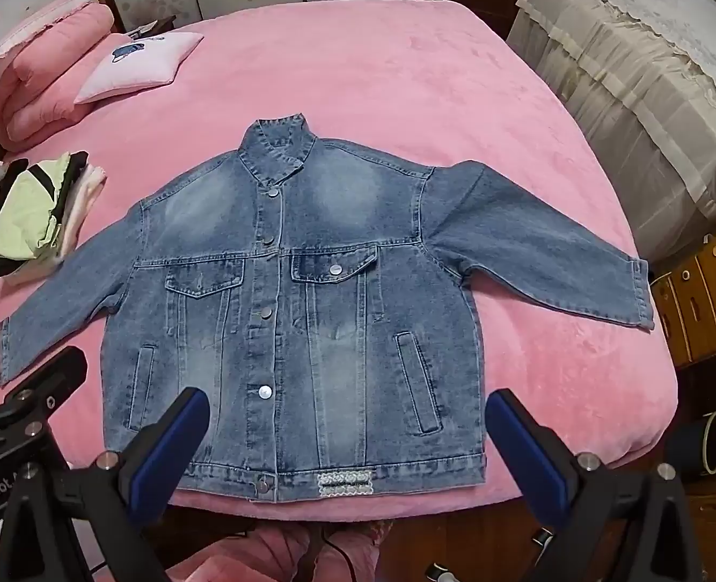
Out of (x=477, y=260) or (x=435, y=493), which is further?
(x=477, y=260)

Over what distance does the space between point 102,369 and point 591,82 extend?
5.890 feet

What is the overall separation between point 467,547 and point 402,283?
0.851 m

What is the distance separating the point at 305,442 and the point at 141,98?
1084mm

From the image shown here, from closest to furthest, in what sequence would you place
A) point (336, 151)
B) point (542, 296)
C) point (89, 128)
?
point (542, 296) → point (336, 151) → point (89, 128)

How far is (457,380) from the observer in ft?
1.347

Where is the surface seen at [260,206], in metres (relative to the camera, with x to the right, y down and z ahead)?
(-0.161, -0.139, 0.516)

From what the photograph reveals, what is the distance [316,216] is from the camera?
50.2 centimetres

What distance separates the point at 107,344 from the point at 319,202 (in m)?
0.432

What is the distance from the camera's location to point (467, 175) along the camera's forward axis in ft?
1.696

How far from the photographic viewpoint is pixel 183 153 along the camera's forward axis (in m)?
0.590

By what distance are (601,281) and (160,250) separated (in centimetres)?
75.2

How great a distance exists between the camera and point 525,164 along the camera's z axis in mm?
535

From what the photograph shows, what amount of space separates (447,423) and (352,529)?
2.013 ft

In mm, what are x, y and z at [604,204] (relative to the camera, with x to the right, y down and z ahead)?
(488, -170, 502)

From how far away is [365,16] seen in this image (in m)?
0.917

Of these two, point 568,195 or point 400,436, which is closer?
point 400,436

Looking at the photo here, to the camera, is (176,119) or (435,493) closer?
(435,493)

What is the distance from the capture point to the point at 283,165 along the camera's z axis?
540 millimetres

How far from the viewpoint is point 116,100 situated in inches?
30.40

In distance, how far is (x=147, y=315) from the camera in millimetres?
454

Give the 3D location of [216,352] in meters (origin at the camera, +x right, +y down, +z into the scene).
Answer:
(-0.204, 0.089, 0.439)

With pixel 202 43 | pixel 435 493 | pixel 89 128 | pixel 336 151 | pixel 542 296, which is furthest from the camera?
pixel 202 43
